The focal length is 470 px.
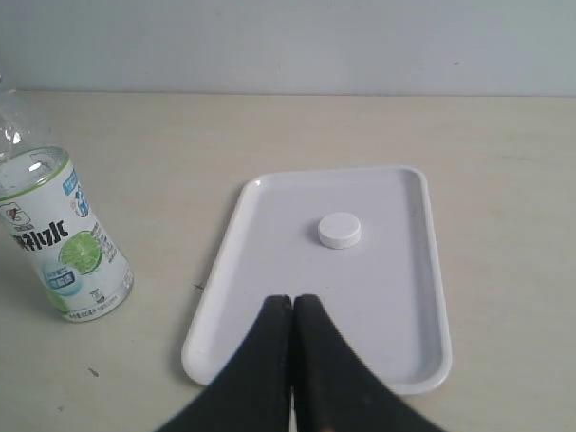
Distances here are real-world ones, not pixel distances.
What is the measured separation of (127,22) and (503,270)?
0.647m

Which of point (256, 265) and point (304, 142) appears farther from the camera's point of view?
point (304, 142)

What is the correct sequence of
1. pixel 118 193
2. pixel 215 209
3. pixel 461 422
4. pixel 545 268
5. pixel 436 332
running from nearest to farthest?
pixel 461 422 → pixel 436 332 → pixel 545 268 → pixel 215 209 → pixel 118 193

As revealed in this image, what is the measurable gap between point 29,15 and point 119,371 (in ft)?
2.255

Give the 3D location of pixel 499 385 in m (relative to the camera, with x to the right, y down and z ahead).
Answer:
(0.140, 0.112, 0.318)

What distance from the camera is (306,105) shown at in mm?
678

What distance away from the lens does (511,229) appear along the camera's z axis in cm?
42.4

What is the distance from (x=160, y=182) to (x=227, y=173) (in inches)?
3.30

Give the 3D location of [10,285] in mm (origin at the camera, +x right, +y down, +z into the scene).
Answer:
(-277, 69, 475)

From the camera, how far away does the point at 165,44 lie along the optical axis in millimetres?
731

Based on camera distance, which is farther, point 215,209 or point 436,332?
point 215,209

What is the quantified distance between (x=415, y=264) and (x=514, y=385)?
0.118 m

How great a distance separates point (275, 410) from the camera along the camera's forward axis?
0.070 metres

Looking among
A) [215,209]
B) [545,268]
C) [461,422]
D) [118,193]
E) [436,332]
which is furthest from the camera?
[118,193]

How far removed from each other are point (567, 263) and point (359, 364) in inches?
14.50

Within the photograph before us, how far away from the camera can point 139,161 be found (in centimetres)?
62.8

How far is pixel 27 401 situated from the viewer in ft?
1.210

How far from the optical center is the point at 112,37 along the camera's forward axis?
759 mm

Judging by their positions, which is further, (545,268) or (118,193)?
(118,193)

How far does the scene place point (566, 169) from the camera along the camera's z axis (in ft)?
1.561

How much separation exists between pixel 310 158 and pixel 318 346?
1.602 feet

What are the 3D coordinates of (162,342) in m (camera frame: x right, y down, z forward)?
(-0.103, 0.104, 0.391)

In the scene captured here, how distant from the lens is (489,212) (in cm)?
44.5
